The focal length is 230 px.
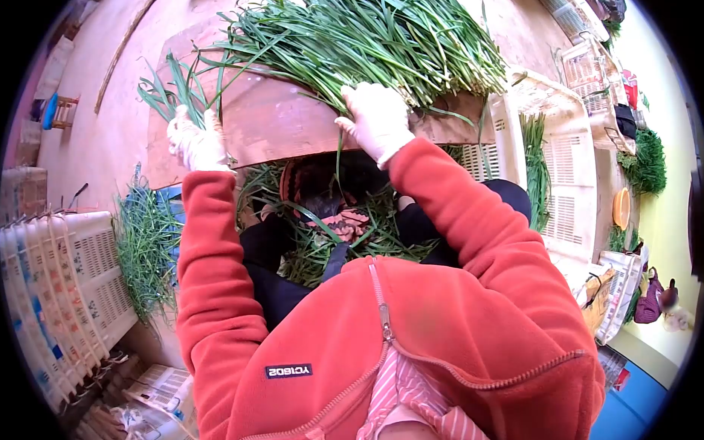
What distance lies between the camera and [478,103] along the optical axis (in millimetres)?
399

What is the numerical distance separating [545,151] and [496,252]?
33.20 inches

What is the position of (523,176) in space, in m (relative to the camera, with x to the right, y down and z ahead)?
(0.390, -0.101, 0.413)

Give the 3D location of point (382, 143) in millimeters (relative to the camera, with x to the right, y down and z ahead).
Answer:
(39, -99, 284)

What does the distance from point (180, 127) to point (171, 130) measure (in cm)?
2.7

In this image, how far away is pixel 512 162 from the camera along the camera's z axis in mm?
446

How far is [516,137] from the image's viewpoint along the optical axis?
15.82 inches

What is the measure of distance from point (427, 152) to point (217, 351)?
1.112ft

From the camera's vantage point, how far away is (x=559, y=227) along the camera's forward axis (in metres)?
0.651

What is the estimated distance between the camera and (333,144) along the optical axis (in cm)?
39.3

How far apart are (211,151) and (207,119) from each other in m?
0.070

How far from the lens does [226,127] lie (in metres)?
0.367

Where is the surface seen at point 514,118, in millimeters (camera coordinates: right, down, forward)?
(372, -235, 396)

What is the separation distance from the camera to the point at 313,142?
0.387 meters

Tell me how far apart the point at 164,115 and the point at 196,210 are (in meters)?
0.335

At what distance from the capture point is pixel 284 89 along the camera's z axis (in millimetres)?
367

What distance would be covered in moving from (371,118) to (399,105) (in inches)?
1.91

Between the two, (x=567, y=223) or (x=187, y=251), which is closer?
(x=187, y=251)

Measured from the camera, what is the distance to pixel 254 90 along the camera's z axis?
36.1 cm
